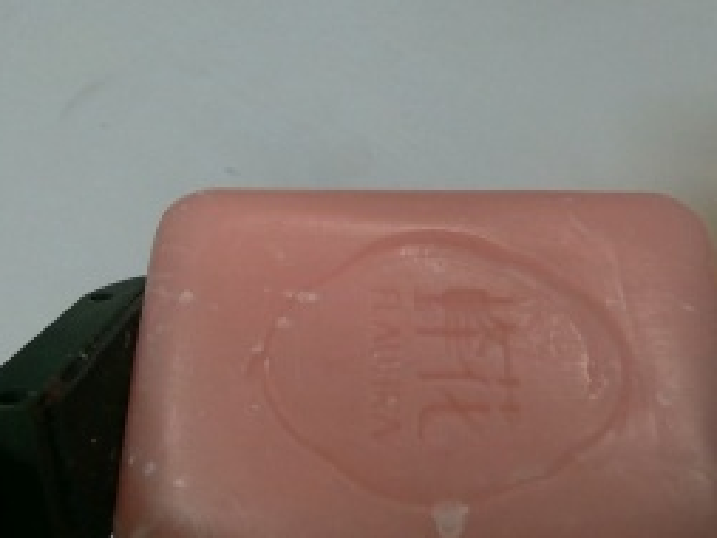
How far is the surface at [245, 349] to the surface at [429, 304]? 2.3cm.
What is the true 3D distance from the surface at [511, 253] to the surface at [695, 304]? 2.5cm.
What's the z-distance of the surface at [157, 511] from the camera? 6.9cm.
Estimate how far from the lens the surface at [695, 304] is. 7.8cm.
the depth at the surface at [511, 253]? 7.9cm.
